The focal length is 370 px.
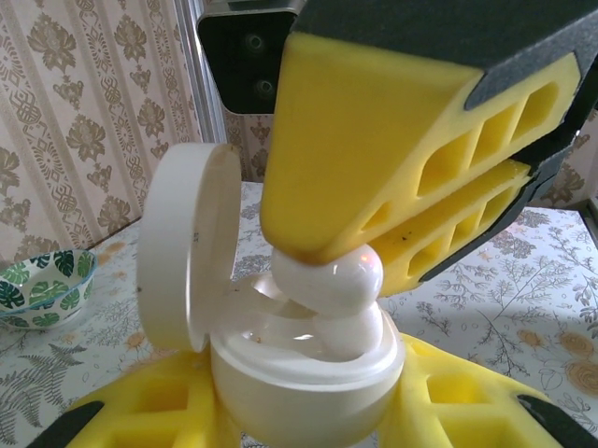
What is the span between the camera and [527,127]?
2.75 inches

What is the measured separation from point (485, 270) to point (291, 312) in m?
0.444

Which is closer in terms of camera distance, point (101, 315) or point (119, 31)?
point (101, 315)

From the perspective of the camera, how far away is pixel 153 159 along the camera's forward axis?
70.0cm

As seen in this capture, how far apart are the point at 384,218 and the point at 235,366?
0.037m

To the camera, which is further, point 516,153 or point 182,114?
point 182,114

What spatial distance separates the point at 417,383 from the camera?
6.8 cm

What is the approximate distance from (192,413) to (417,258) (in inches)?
2.28

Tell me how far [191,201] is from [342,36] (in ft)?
0.125

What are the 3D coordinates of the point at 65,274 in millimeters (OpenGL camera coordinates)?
(-305, -65, -465)

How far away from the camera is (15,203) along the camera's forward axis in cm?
48.7

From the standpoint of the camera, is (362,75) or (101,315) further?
(101,315)

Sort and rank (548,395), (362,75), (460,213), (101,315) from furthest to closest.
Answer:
(101,315)
(548,395)
(460,213)
(362,75)

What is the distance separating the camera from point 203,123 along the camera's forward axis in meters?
0.802

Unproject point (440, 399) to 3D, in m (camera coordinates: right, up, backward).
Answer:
(0.028, -0.035, -0.072)

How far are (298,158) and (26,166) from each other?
580 millimetres

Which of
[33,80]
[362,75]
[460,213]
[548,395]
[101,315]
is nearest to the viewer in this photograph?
[362,75]

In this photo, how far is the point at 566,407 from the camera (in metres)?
0.286

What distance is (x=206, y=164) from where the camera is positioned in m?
0.070

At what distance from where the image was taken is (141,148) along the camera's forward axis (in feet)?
2.196

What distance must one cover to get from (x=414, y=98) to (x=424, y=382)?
51mm

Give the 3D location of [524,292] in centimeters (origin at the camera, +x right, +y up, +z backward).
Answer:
(25.1, -7.7, -40.7)

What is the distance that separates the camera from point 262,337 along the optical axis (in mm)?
68
